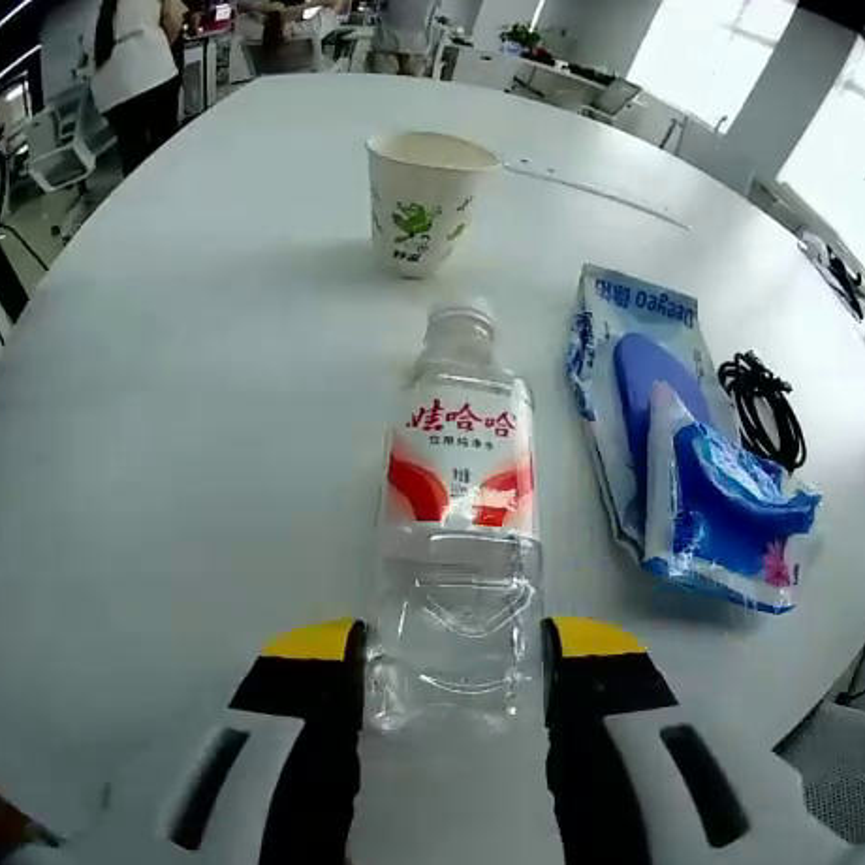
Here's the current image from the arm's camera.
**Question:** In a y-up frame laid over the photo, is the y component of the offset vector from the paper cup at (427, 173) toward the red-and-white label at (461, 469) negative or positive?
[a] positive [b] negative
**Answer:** b

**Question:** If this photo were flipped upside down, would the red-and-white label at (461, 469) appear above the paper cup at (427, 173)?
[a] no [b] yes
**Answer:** b

